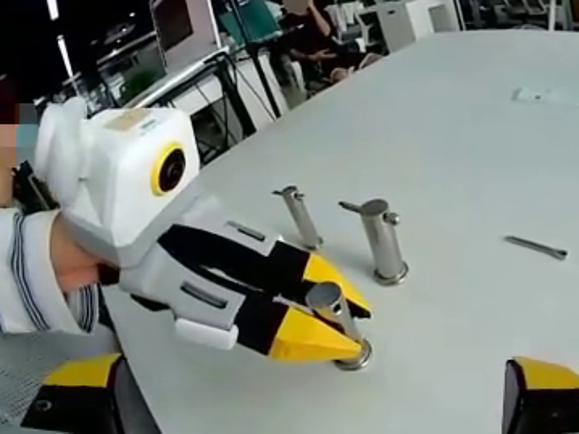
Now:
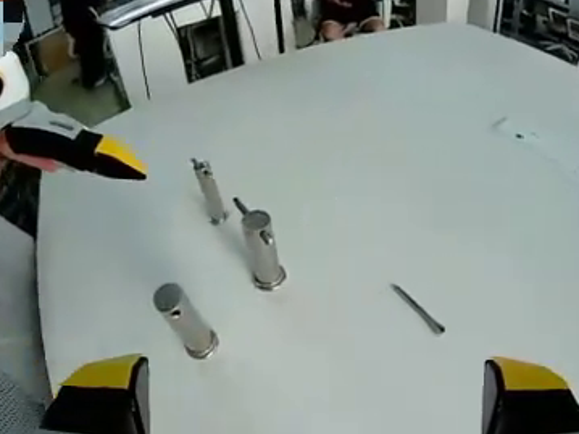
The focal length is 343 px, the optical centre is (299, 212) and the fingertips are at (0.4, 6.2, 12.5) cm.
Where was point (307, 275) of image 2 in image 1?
[425, 258]
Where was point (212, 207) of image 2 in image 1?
[306, 236]
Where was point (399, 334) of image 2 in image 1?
[530, 272]
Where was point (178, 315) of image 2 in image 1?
[339, 310]
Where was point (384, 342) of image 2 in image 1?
[523, 283]
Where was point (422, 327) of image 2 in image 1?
[547, 258]
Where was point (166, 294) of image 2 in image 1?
[323, 290]
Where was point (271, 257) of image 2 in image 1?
[394, 242]
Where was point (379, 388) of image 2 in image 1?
[540, 321]
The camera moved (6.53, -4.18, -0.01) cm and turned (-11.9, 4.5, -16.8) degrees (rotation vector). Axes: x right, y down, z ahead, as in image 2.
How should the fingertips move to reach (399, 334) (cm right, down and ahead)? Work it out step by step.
In image 1: (530, 272)
Lens distortion: too large to triangulate
Estimated depth ≈ 21.9 cm
Right of the camera ≈ 6.8 cm
Down from the camera ≈ 8.4 cm
From the fingertips = (right, down, depth) − fingertips = (6.8, 8.4, 21.9) − (0.4, 6.2, 12.5) = (6.4, 2.2, 9.4) cm
Between the fingers? no
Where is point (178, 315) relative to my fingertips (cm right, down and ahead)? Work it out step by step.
In image 1: (339, 310)
Lens distortion: too large to triangulate
Estimated depth ≈ 17.9 cm
Right of the camera ≈ -6.9 cm
Down from the camera ≈ 5.8 cm
From the fingertips = (right, down, depth) − fingertips = (-6.9, 5.8, 17.9) − (0.4, 6.2, 12.5) = (-7.3, -0.4, 5.4) cm
Between the fingers? no
